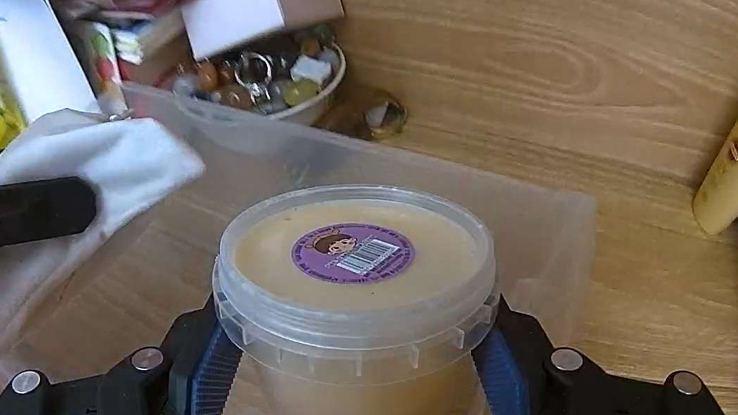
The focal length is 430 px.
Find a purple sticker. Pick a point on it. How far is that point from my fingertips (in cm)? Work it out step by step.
Where the fingertips would meet: at (356, 287), depth ≈ 12.9 cm
Purple sticker: at (343, 254), depth ≈ 9.2 cm
Ahead = object depth - fingertip depth = 9.2 - 12.9 = -3.7 cm
Right of the fingertips ≈ -0.3 cm
Down from the fingertips ≈ -1.8 cm
Total distance = √(ahead² + right² + down²) = √((-3.7)² + (-0.3)² + (-1.8)²) = 4.1 cm
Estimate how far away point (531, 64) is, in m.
0.251
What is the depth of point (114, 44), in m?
0.223
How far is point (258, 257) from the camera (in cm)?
9.1
